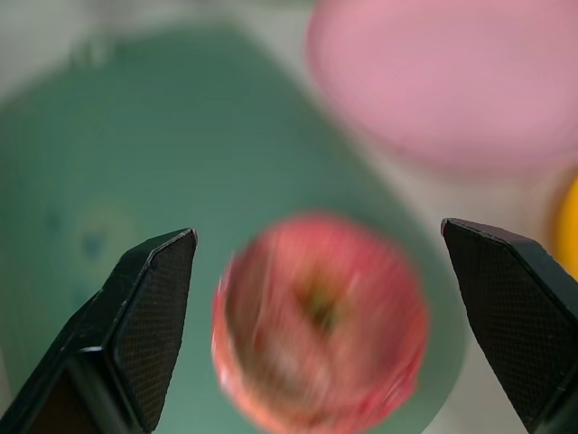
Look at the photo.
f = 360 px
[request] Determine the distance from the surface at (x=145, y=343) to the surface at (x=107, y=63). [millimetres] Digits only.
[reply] 273
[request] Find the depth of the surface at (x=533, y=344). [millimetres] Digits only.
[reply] 65
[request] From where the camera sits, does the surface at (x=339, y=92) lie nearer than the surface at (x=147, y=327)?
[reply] no
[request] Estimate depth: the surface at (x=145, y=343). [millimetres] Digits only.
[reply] 66
